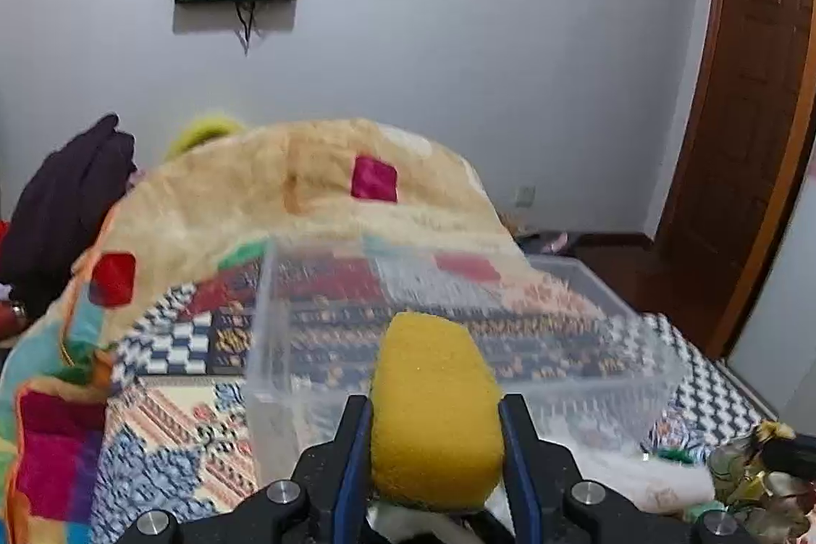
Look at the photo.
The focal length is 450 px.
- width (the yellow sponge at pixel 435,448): 0.031m
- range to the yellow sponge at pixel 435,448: 0.101m
